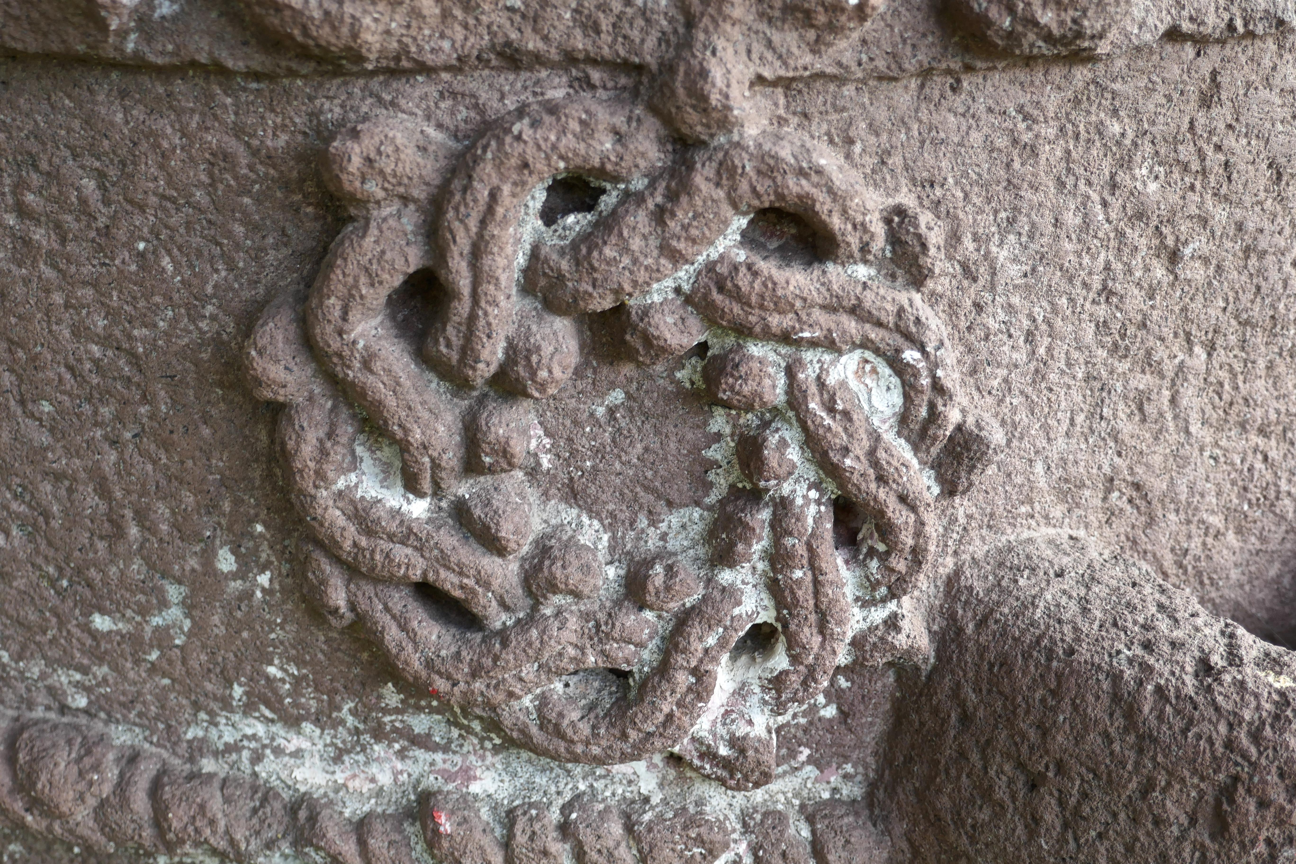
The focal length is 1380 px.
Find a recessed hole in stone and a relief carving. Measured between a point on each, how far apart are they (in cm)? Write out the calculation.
Recessed hole in stone: pixel (414, 306), depth: about 51.9 cm
Relief carving: pixel (653, 299), depth: about 49.8 cm
Difference across the image: about 9.0 cm
Depth difference = 51.9 - 49.8 = 2.1 cm
Total distance = sqrt(difference across the image^2 + depth difference^2) = sqrt(9.0^2 + 2.1^2) = 9.2 cm
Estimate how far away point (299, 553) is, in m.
0.559
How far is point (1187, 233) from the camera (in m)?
0.570
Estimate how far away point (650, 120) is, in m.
0.478
